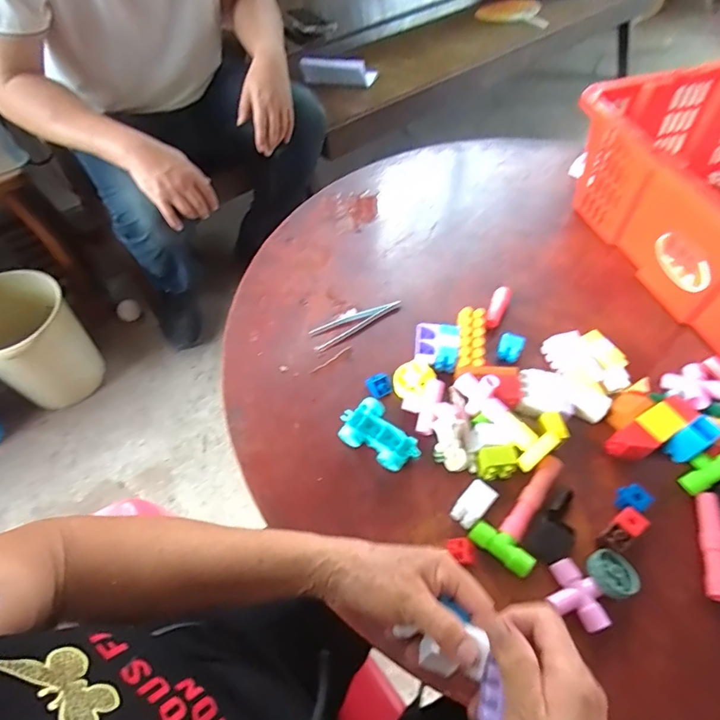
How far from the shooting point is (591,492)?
1.547 feet

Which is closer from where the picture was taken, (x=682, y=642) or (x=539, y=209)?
(x=682, y=642)

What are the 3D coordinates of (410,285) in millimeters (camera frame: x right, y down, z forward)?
(67, -99, 631)

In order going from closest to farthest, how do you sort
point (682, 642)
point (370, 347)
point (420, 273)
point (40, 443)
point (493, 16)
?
point (682, 642)
point (370, 347)
point (420, 273)
point (40, 443)
point (493, 16)

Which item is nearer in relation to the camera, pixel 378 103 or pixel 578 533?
pixel 578 533

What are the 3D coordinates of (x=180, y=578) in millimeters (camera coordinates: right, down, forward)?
(-124, 152, 329)

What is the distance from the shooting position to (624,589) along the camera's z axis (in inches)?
15.76

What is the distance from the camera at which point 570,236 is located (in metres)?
0.69

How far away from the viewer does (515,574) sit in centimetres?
41.7

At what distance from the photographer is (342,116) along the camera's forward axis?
1.55 meters

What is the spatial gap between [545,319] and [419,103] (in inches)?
43.78

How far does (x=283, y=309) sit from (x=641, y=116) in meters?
0.56

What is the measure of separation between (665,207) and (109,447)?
3.833 feet

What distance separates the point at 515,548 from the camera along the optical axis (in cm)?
42.2

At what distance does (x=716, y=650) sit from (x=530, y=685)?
23.6cm

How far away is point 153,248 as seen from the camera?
36.51 inches

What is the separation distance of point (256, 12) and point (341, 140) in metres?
0.51

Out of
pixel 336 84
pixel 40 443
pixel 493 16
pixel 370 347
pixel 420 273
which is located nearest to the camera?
pixel 370 347

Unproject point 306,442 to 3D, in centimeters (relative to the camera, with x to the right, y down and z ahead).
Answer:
(-5.6, 8.7, 49.6)

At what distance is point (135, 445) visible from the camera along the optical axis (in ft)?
3.65

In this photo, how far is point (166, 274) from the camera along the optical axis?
1233 millimetres

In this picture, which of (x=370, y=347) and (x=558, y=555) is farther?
(x=370, y=347)

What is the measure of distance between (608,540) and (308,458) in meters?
0.29
